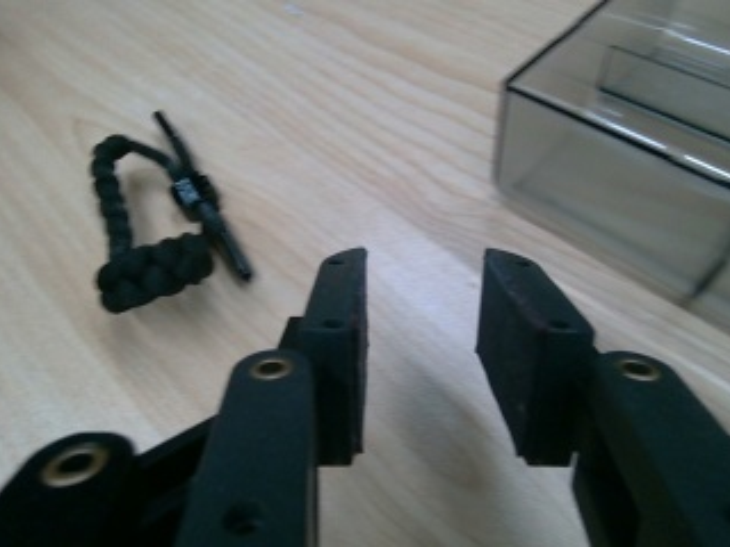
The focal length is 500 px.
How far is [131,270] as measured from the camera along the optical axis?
0.422ft

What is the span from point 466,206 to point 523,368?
0.09m

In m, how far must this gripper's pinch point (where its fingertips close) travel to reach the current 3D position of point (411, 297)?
0.03

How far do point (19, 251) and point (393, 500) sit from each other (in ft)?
0.47

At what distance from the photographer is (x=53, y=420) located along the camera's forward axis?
0.13 metres

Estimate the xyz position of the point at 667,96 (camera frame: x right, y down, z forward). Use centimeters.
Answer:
(11.0, -6.4, 17.4)

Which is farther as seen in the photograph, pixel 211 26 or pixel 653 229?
pixel 211 26

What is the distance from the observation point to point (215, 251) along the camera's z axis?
15.7cm

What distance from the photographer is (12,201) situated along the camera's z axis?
18.1 cm

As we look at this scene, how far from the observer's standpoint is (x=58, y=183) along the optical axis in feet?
0.60

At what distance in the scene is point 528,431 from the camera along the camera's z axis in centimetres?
7.5

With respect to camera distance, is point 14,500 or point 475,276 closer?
point 14,500

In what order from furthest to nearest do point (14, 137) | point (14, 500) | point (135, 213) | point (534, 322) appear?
1. point (14, 137)
2. point (135, 213)
3. point (534, 322)
4. point (14, 500)

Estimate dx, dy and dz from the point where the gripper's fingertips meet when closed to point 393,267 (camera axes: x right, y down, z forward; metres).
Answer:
(-0.005, -0.008, 0.034)

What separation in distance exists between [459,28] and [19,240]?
0.618 ft

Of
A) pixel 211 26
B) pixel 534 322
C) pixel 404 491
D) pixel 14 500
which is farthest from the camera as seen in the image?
pixel 211 26

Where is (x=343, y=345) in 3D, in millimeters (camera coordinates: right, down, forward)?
(-3, 10, 72)

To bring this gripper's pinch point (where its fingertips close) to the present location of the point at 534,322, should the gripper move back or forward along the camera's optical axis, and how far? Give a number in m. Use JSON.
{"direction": "back", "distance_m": 0.039}

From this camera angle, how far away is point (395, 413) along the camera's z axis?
0.398 ft

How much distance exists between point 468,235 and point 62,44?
0.22 meters

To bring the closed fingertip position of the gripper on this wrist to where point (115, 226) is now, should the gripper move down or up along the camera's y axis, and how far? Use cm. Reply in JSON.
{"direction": "up", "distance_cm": 2.1}

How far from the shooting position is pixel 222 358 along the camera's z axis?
13.5 centimetres

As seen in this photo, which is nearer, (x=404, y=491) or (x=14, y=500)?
(x=14, y=500)

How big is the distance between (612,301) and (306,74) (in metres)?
0.15

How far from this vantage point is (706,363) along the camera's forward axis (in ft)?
0.39

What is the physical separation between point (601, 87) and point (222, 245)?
0.15 meters

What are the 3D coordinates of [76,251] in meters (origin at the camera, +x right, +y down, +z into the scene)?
(-0.093, -0.007, 0.164)
